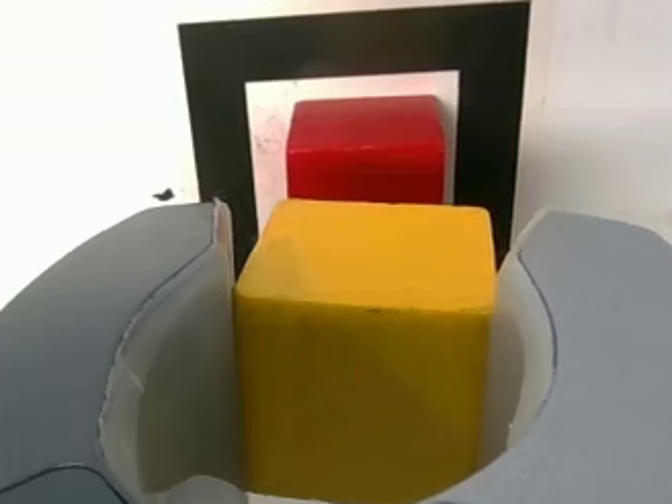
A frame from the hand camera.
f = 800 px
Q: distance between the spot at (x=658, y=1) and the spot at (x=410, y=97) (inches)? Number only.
2.7
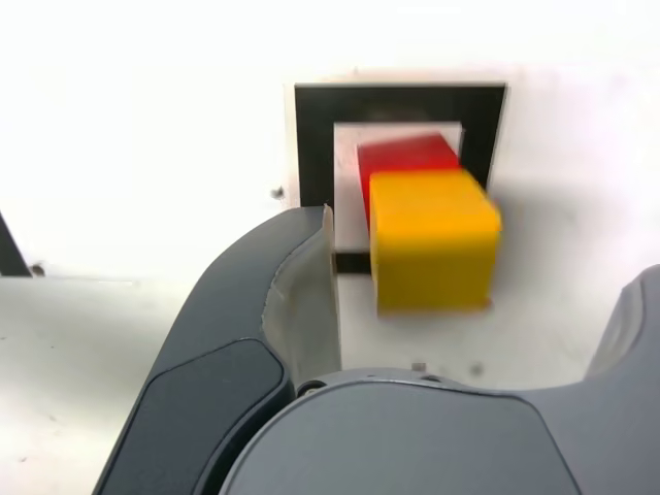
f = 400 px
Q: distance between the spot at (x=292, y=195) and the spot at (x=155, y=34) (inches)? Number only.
3.8
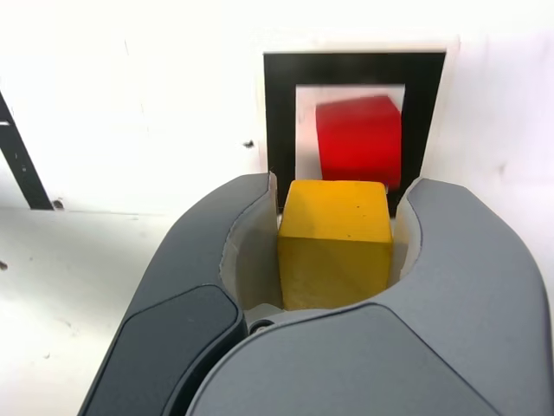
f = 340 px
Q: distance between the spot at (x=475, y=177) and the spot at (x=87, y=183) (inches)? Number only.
10.4
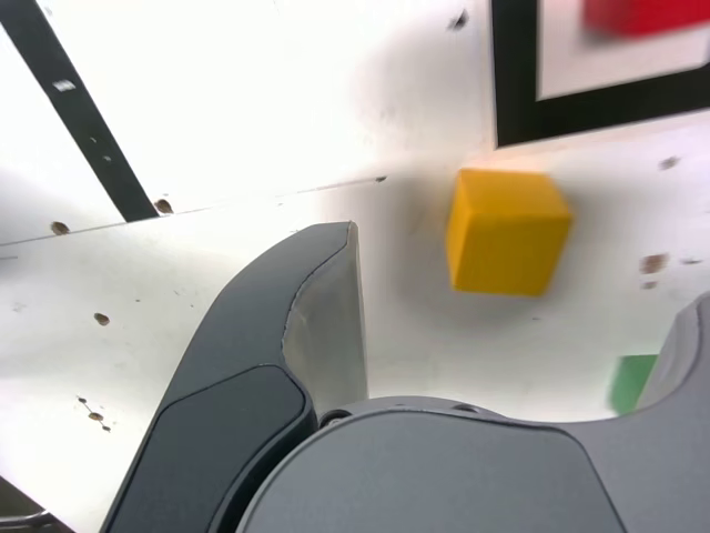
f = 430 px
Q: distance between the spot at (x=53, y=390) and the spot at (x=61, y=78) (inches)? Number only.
9.6
